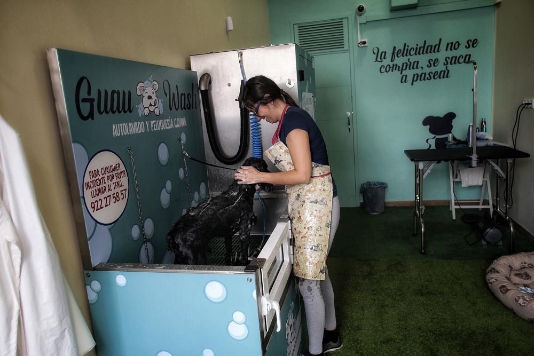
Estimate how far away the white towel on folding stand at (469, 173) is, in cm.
407.0
